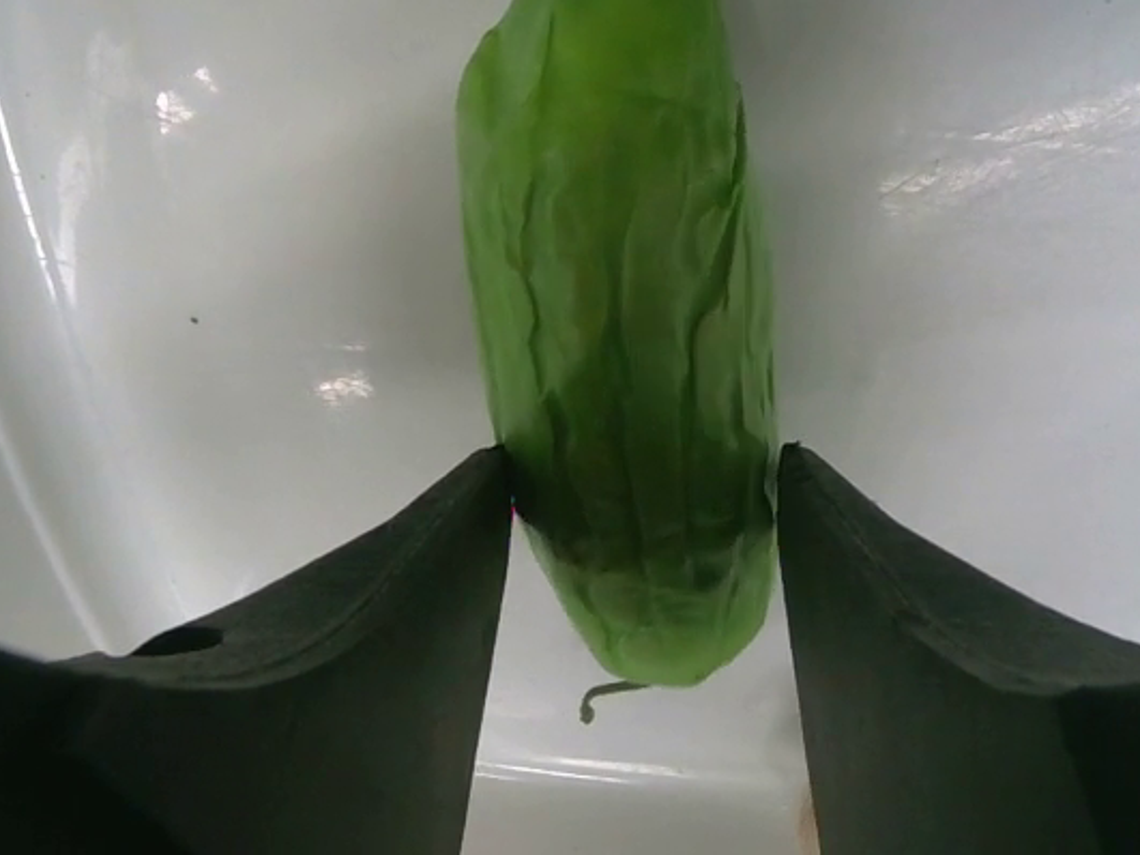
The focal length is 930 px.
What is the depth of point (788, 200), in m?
0.154
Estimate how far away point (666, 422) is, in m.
0.125
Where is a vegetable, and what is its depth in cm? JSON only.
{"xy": [610, 209], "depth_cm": 11.6}
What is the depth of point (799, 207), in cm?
15.4
